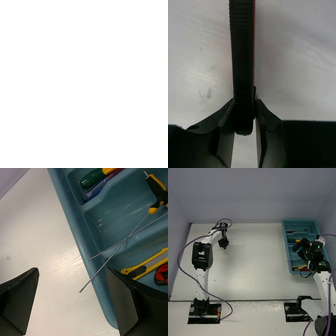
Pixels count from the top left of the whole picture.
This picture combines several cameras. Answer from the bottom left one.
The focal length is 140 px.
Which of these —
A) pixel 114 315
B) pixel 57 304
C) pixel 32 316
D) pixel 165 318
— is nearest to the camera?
pixel 165 318

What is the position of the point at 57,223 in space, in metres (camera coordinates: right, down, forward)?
(-0.082, -0.086, 0.420)

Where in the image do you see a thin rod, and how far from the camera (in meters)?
(117, 249), 0.269 meters

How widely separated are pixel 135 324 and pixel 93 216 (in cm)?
28.2

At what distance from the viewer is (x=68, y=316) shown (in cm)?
38.2

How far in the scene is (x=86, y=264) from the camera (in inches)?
10.63

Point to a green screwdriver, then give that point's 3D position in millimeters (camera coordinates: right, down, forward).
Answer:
(92, 177), at (22, -185, 344)

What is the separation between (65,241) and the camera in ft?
1.322

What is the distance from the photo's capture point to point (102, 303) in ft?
0.825

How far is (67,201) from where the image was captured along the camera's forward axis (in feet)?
0.992

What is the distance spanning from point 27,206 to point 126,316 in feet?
1.624

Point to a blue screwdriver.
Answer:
(96, 191)

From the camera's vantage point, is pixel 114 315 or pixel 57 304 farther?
pixel 57 304

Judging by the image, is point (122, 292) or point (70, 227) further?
point (70, 227)

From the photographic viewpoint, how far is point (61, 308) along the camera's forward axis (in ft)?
1.292

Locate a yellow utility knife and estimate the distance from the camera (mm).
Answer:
[153,262], 292 mm

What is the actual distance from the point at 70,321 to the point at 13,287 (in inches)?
13.22

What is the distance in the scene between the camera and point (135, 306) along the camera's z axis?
0.083 meters

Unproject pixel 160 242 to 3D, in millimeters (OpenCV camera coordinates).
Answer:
(149, -18, 283)

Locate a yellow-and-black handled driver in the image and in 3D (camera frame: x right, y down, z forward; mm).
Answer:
(158, 193), at (139, -110, 272)

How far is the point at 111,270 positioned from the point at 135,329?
58 millimetres

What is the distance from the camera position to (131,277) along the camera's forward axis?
301 mm
